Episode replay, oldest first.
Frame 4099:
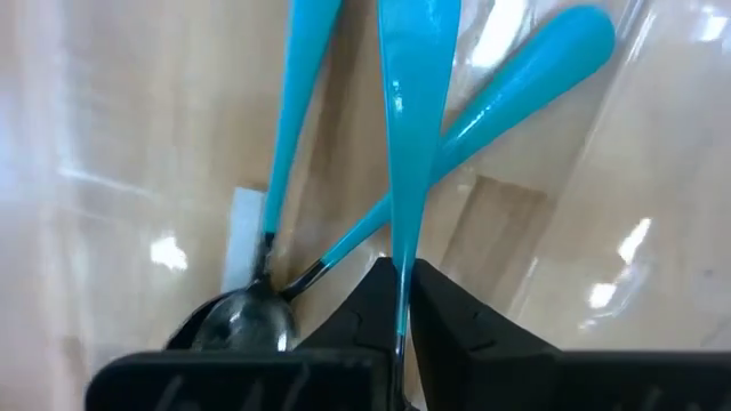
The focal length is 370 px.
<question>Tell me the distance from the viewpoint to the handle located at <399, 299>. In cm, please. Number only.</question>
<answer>8.0</answer>
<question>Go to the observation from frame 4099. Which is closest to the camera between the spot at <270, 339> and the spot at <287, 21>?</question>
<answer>spot at <287, 21></answer>
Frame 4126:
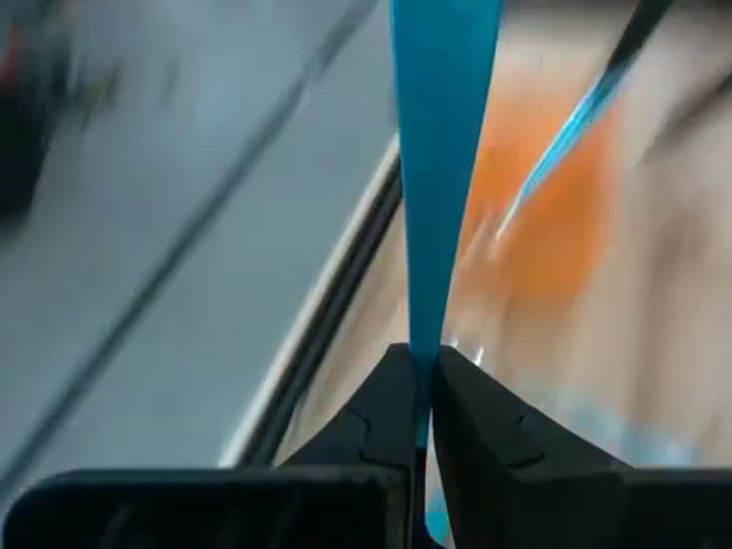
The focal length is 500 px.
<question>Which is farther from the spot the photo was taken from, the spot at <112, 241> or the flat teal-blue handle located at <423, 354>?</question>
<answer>spot at <112, 241></answer>
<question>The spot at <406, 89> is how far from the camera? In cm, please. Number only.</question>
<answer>7.7</answer>
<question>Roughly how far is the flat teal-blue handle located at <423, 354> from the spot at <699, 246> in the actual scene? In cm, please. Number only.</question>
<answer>38.3</answer>
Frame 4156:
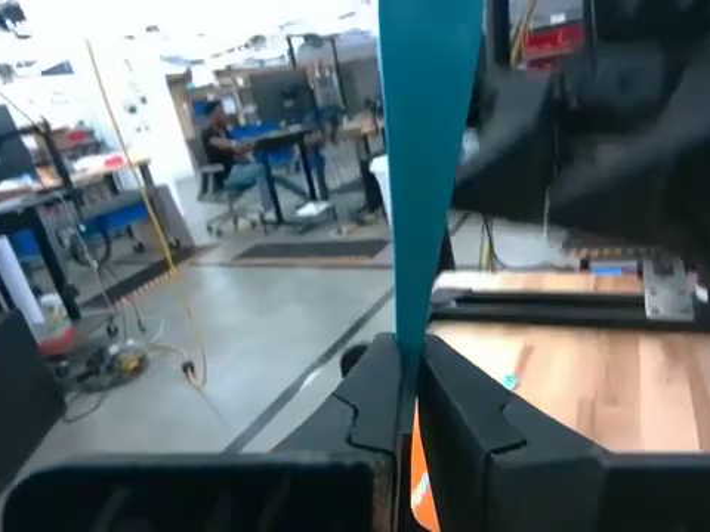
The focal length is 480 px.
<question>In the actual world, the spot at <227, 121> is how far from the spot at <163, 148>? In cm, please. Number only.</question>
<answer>78.0</answer>
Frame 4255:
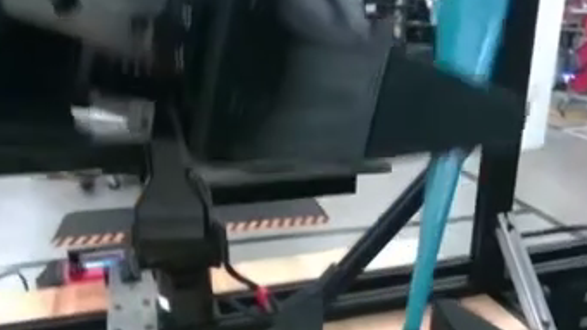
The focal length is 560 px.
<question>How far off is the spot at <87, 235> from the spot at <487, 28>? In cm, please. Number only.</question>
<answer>279.6</answer>
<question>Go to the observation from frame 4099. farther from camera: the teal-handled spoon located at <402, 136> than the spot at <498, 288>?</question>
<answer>No.</answer>
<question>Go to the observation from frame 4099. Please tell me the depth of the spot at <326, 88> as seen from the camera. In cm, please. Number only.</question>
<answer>10.1</answer>
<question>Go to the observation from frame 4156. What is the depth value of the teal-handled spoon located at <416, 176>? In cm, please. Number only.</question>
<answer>8.3</answer>
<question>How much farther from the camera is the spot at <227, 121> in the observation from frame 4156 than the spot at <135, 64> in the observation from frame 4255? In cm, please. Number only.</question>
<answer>465.6</answer>
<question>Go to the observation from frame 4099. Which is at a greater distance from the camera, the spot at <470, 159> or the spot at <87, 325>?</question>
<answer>spot at <87, 325></answer>
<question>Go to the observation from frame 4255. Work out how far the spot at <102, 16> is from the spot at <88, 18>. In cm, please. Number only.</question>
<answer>0.3</answer>
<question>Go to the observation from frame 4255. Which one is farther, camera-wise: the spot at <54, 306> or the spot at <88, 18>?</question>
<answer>spot at <54, 306></answer>
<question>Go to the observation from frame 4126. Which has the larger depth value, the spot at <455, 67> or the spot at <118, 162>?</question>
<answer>spot at <118, 162></answer>
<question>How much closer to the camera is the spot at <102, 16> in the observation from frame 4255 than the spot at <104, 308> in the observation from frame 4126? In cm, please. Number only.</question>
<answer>150.9</answer>
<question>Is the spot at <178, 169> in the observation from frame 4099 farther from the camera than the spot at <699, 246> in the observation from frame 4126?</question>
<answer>No.</answer>
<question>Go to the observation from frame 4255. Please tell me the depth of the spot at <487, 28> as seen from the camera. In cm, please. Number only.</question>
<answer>14.0</answer>
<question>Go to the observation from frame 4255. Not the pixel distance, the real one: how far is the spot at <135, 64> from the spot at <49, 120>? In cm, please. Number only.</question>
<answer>2.4</answer>
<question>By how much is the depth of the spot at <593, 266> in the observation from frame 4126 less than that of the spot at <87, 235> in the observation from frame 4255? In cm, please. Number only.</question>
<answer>232.0</answer>
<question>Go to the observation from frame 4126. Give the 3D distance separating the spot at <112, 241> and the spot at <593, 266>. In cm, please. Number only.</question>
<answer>179.6</answer>
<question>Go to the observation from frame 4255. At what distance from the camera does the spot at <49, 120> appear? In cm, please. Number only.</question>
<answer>13.0</answer>
